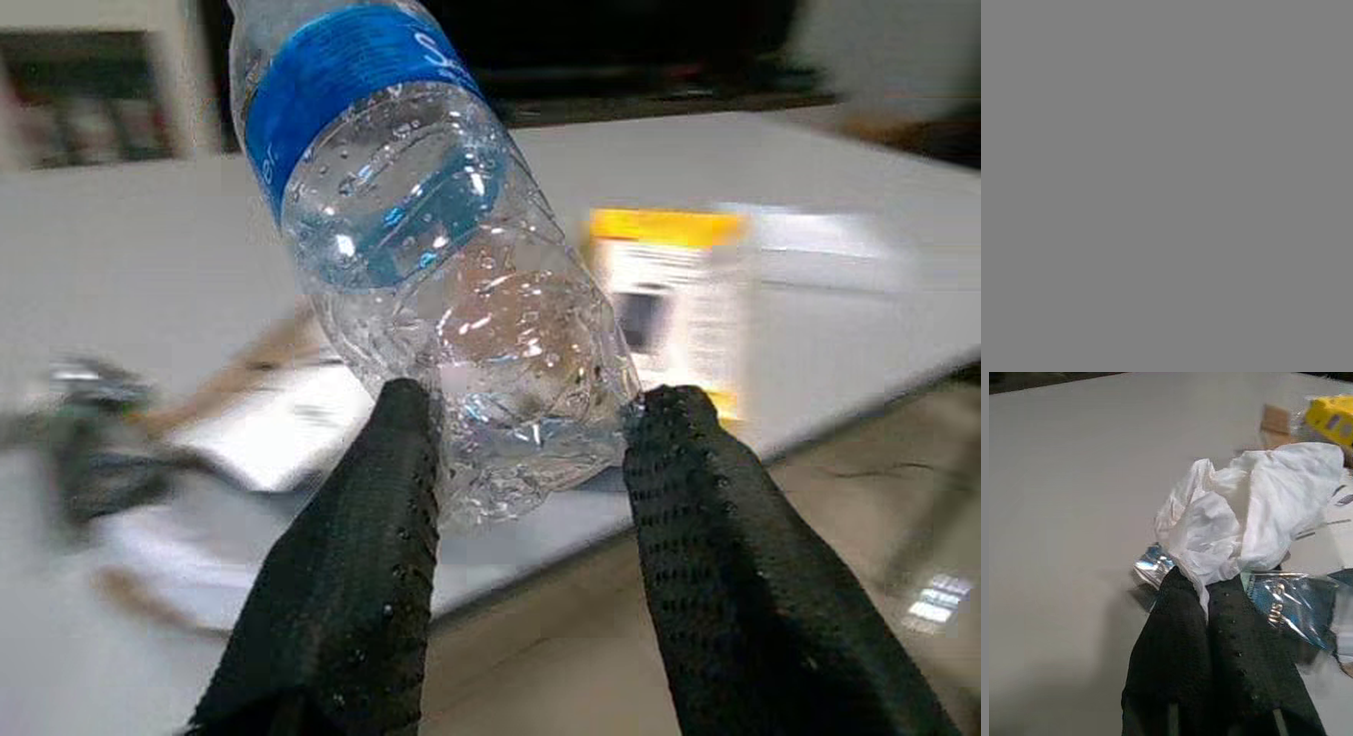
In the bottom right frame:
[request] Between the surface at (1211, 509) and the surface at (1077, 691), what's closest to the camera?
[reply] the surface at (1211, 509)
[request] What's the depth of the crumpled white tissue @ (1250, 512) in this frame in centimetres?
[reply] 9.6cm
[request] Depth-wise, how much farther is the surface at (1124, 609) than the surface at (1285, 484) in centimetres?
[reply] 8.8cm
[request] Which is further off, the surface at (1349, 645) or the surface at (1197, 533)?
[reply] the surface at (1349, 645)
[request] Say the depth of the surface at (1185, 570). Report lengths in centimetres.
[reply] 8.3cm
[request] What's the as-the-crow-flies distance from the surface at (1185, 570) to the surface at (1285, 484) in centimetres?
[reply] 5.1cm
